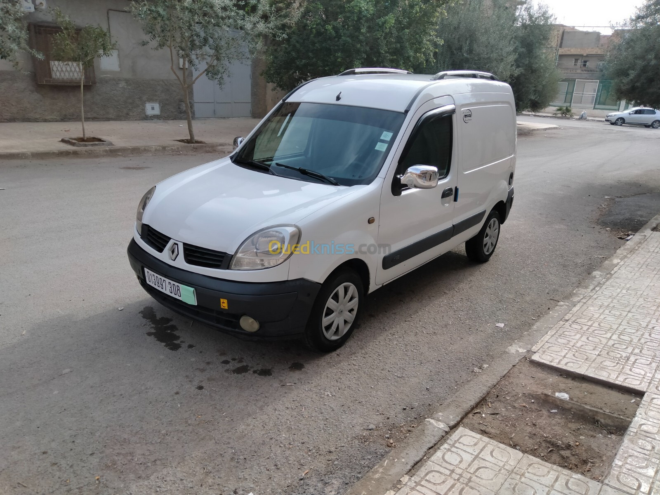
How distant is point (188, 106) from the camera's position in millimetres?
14062

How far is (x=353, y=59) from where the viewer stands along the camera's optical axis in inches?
570

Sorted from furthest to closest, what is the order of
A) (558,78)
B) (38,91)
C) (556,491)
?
(558,78) > (38,91) > (556,491)

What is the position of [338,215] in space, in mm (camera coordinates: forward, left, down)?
(3609, -57, -227)

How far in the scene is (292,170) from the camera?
4.22m

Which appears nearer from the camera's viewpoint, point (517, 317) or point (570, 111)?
point (517, 317)

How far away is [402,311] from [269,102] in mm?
18857

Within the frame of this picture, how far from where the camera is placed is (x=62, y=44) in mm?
11938

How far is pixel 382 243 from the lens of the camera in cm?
407

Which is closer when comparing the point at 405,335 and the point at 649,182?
the point at 405,335

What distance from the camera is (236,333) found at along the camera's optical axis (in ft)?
11.4

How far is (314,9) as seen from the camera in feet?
47.9

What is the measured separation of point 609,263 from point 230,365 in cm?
495

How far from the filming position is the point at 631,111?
34938 mm

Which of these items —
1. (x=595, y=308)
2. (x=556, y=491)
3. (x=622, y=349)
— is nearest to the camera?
(x=556, y=491)

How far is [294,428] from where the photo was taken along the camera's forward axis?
3123 mm

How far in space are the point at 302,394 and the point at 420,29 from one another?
14.6m

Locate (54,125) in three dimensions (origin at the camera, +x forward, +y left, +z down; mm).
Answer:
(15641, 8461, -3746)

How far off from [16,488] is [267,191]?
236 centimetres

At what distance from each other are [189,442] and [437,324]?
8.10 feet

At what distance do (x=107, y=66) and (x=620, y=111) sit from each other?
3762cm

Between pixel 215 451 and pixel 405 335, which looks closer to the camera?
pixel 215 451

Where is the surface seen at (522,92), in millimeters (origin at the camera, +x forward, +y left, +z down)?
(24094, -9090, -7352)
